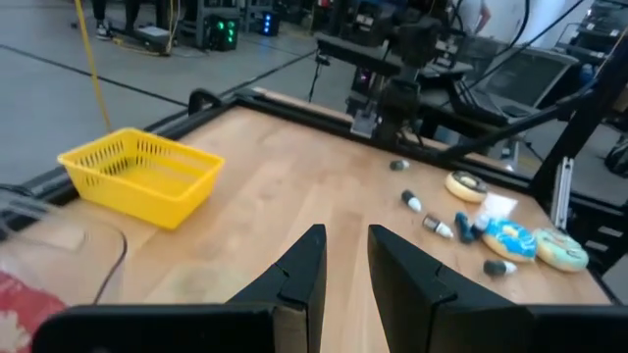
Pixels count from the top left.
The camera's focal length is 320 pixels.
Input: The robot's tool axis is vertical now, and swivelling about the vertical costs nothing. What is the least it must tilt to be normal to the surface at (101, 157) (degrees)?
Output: 78
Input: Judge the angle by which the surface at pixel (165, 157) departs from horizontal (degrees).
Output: 82
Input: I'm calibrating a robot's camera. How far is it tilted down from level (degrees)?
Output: 30
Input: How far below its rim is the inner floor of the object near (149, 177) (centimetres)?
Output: 5.4
